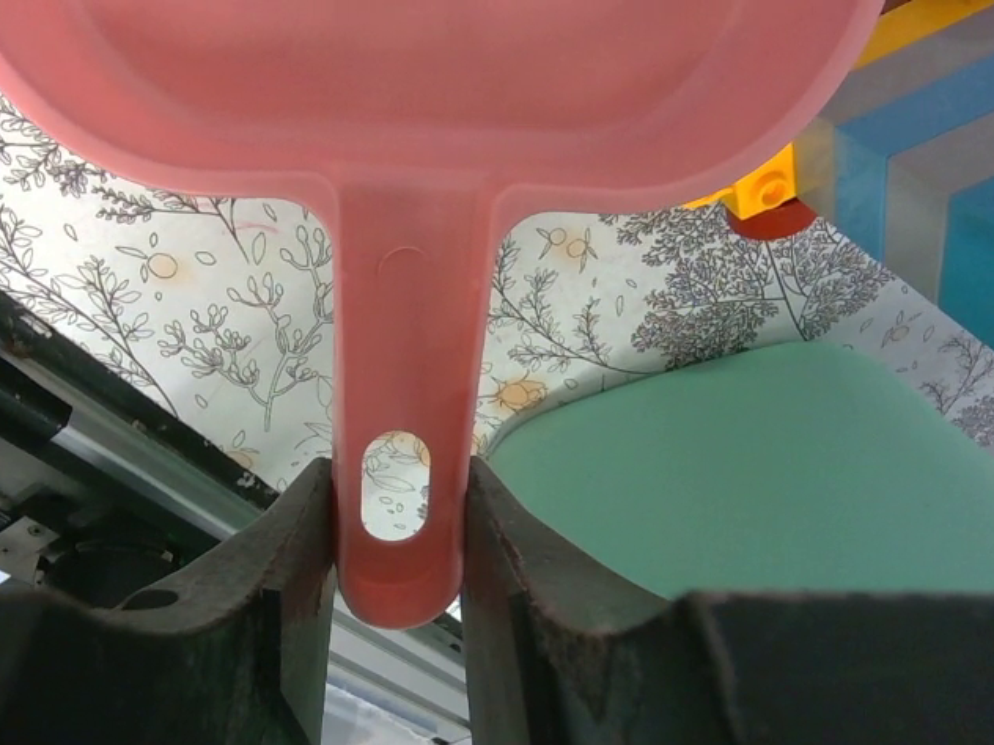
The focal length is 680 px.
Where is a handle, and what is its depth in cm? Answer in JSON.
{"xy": [416, 250], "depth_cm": 10.4}
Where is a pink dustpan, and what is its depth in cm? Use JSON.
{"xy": [430, 117], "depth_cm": 10.8}
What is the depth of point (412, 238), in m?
0.103
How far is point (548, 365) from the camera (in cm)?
26.7
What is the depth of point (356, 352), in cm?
10.9
